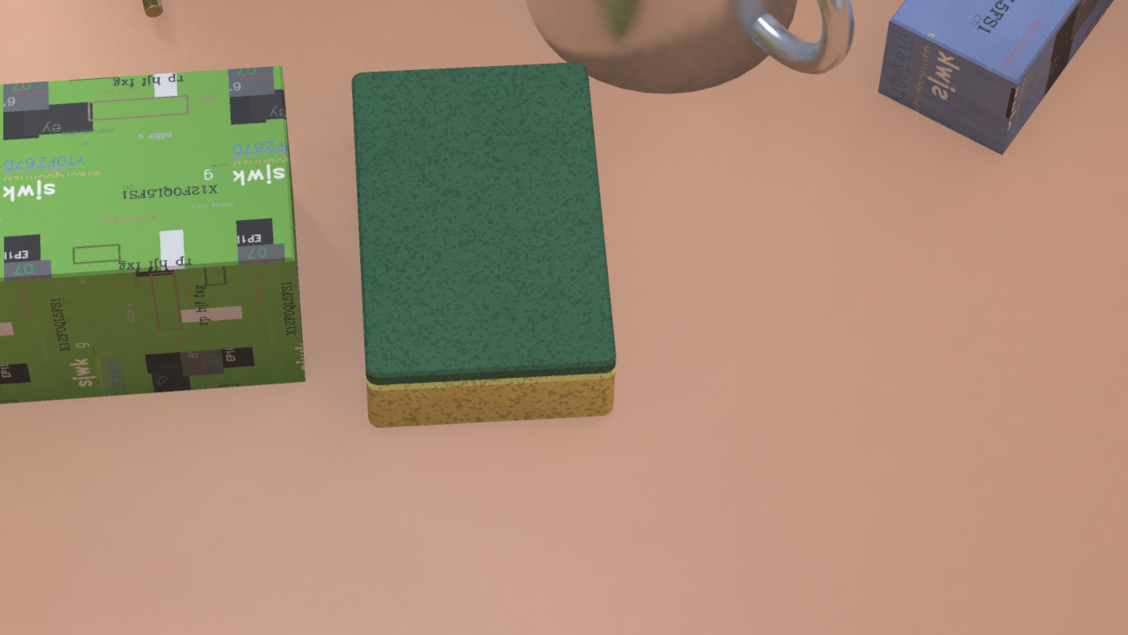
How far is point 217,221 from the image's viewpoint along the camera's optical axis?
0.958 m

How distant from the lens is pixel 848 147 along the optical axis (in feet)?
3.476

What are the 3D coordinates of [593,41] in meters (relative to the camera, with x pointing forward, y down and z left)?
(1.058, -0.088, -0.009)

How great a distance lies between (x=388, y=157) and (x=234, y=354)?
0.079 metres

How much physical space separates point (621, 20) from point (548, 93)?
0.115 ft

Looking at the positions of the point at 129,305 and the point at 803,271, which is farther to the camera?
the point at 803,271

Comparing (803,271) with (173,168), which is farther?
(803,271)

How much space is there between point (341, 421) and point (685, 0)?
17.0 centimetres

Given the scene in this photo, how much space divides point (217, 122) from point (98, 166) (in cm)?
3.7

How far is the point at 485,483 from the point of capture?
0.987 meters

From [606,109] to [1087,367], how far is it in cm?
17.6

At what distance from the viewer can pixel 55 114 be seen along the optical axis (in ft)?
3.211

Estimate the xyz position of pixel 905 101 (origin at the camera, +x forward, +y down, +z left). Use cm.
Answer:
(106.7, -6.9, -11.0)

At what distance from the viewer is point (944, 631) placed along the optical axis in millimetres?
962

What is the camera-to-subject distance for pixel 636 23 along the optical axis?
1.042 meters

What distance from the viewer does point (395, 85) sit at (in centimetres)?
103.1

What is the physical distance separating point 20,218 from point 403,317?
116 mm

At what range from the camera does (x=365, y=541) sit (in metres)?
0.975

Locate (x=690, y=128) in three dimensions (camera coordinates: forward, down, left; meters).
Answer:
(1.063, -0.061, -0.040)

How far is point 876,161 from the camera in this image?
105.7cm
